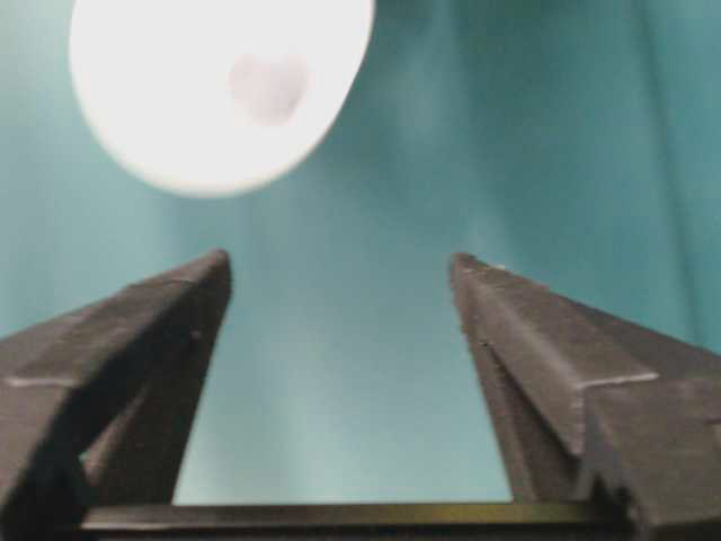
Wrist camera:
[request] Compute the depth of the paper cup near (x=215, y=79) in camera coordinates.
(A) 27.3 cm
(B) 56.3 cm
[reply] A
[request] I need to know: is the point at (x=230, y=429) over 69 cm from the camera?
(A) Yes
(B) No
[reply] B
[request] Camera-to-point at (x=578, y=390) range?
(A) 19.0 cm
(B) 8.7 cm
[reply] B
